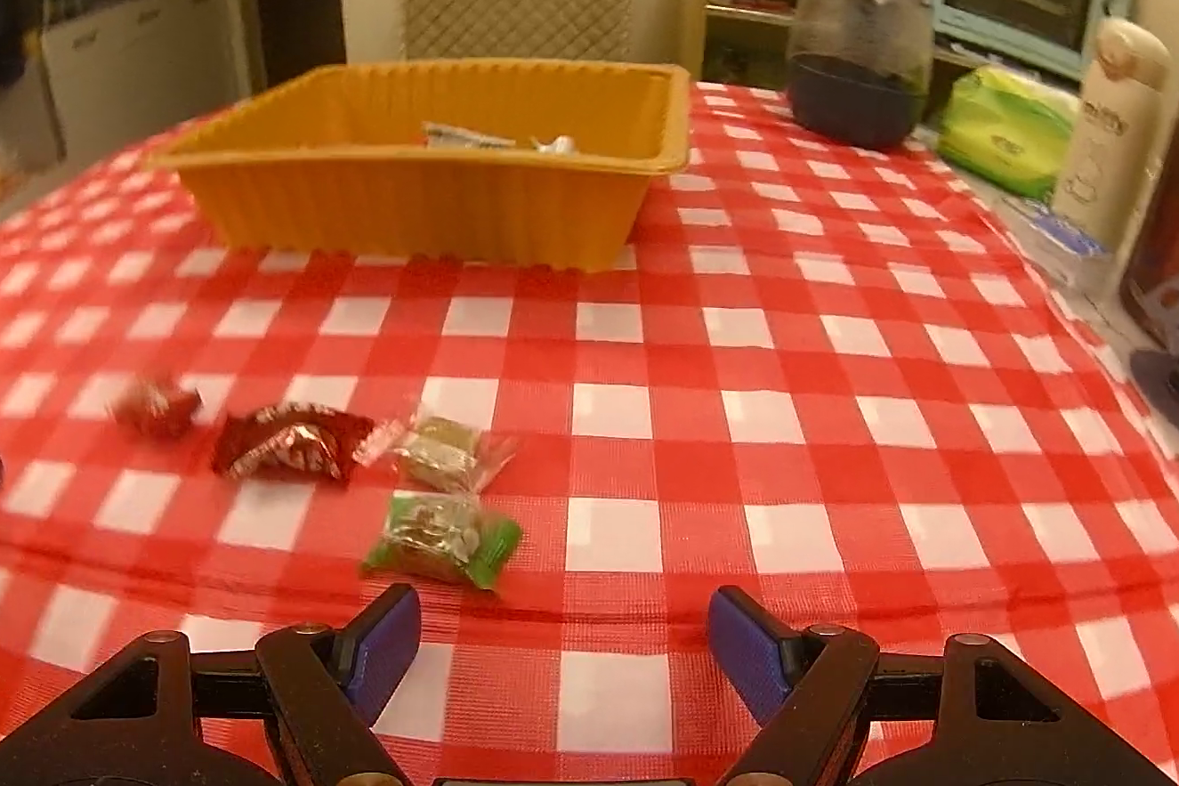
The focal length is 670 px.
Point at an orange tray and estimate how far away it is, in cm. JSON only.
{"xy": [325, 161], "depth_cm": 26.8}
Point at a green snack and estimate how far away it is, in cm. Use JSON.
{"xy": [443, 538], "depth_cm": 17.7}
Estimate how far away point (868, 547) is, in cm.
19.2
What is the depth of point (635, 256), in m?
0.318
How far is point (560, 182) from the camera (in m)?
0.261
